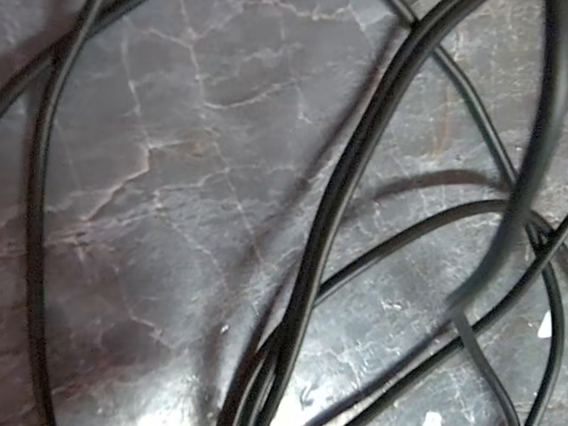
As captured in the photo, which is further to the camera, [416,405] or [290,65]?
[416,405]

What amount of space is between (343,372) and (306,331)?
1.6 centimetres

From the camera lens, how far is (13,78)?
98 mm

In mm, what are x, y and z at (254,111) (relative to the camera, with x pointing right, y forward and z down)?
(-7, 123, -22)

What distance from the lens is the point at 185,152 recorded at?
0.12m

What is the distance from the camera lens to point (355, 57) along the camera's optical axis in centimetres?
13.3

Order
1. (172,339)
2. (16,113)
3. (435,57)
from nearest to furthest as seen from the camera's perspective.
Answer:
(16,113) → (172,339) → (435,57)

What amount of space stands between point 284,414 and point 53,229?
7.0cm

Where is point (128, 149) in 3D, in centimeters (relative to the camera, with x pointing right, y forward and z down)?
(-3.3, 11.1, -1.2)

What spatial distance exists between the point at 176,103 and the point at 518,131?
3.93 inches

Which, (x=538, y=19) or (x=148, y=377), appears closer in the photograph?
(x=148, y=377)

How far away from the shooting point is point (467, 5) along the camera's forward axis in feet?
0.47

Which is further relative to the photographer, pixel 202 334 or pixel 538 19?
pixel 538 19

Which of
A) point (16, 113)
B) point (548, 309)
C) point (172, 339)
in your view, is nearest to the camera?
point (16, 113)

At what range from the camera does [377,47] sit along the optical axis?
0.445ft

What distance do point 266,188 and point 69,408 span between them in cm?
6.2

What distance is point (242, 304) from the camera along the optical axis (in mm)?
128

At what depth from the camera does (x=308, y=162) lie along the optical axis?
5.16 inches

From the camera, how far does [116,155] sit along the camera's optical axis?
110 mm

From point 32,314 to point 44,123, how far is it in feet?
0.12

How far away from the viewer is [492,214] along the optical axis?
0.527ft

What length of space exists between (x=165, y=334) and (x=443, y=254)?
0.08 m

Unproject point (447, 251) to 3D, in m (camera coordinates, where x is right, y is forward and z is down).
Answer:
(0.043, 0.155, 0.010)
